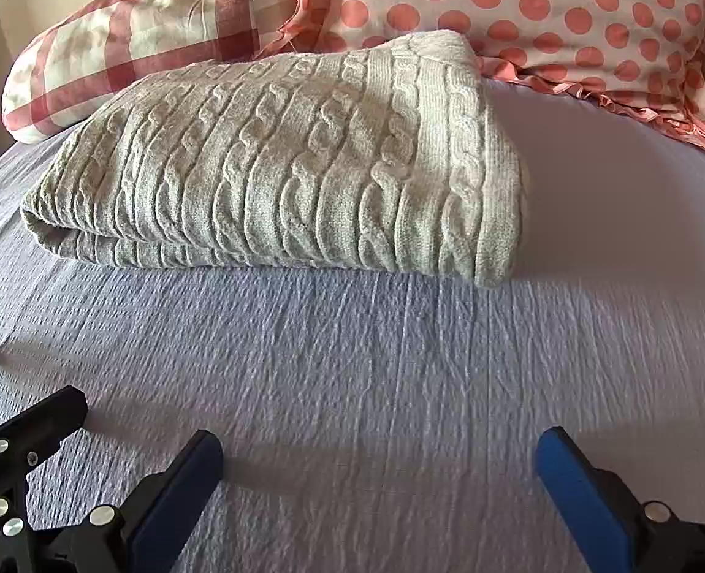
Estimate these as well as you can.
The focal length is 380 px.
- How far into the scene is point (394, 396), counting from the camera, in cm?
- Around 11.7 centimeters
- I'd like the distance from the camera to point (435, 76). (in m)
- Around 0.146 meters
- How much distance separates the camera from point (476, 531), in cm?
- Around 8.6 centimeters
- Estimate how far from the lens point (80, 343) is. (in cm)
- Around 13.9 centimeters
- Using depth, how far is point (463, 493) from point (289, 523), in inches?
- Around 2.0 inches
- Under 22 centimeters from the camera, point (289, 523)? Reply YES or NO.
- YES
